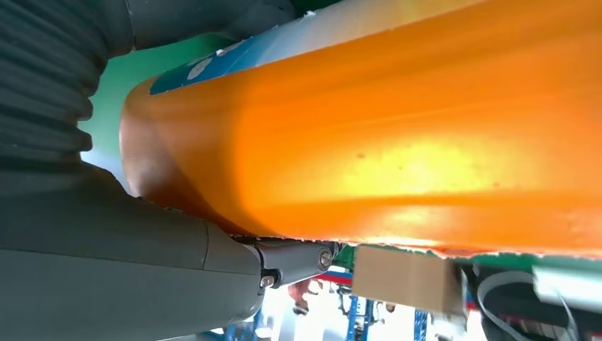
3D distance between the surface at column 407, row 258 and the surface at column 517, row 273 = 20.2 centimetres.
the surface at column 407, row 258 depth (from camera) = 67.9 centimetres.
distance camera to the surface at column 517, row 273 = 54.9 centimetres.
